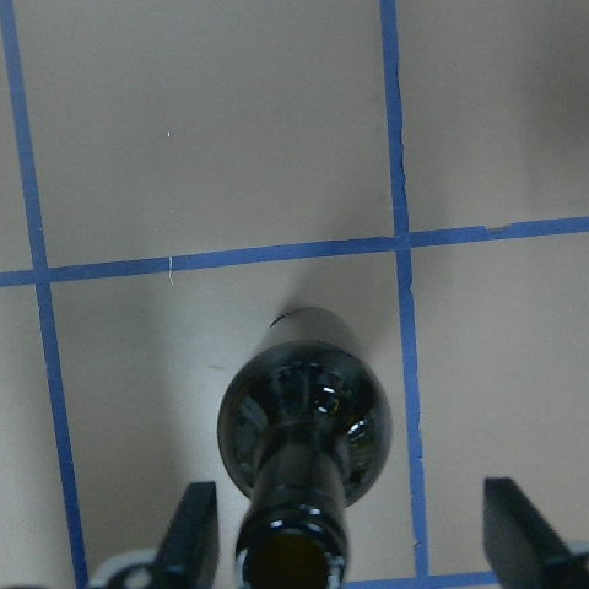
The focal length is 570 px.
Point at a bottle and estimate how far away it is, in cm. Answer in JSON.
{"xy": [304, 416], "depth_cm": 20.3}
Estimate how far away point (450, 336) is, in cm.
37.7
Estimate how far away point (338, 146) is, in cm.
36.5
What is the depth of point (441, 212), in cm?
36.8
